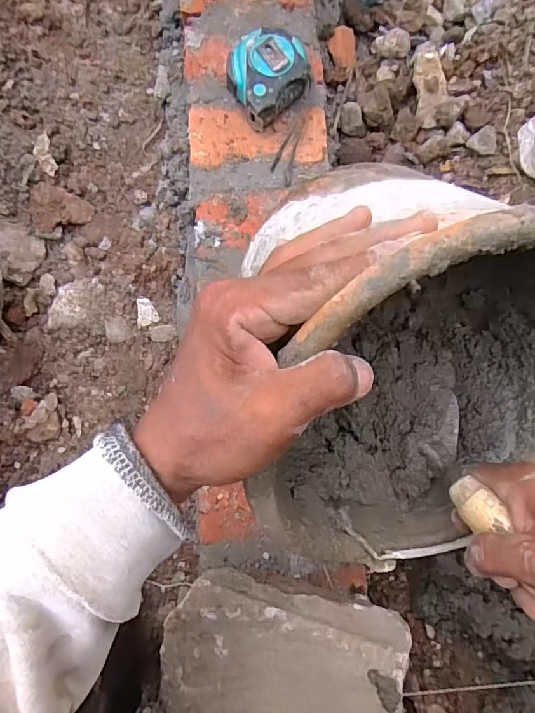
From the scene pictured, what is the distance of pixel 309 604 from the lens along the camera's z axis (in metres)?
0.365

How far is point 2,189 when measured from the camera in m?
0.544

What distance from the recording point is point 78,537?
0.189 metres

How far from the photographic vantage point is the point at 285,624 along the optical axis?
34.9 centimetres

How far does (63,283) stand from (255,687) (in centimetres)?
44.8

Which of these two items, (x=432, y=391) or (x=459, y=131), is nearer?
(x=432, y=391)

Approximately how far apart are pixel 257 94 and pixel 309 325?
382mm

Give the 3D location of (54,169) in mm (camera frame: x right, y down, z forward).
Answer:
(-257, -226, 566)

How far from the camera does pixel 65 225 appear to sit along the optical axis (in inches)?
21.98

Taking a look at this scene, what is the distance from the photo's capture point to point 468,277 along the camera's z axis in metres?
0.391

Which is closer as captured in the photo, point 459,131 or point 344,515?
point 344,515

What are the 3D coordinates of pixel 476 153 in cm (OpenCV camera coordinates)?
(23.2, -22.5, 52.0)

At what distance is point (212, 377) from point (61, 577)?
99 mm

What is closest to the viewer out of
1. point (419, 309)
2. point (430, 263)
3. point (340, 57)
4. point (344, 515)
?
point (430, 263)

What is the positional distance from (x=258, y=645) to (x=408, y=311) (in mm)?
293

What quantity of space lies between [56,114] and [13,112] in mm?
47

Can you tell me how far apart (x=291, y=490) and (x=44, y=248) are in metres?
0.429

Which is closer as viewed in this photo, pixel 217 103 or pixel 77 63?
pixel 217 103

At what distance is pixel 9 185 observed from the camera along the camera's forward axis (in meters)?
0.548

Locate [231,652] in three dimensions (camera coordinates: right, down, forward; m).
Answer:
(-0.028, 0.230, 0.364)

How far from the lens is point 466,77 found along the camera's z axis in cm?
52.7

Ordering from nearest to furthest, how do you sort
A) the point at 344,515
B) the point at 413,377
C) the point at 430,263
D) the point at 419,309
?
the point at 430,263, the point at 344,515, the point at 413,377, the point at 419,309

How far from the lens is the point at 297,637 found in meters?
0.348
